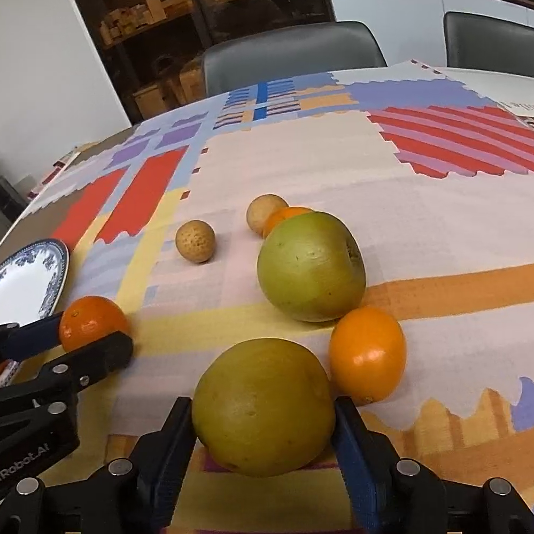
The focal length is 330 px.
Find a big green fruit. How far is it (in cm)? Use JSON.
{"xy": [310, 260], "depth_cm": 12.5}
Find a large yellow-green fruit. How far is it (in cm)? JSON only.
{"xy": [262, 402], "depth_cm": 9.1}
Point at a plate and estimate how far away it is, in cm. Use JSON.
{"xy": [22, 291], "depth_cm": 25.5}
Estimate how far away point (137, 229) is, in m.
0.260
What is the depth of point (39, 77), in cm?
103.5
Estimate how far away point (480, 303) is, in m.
0.138
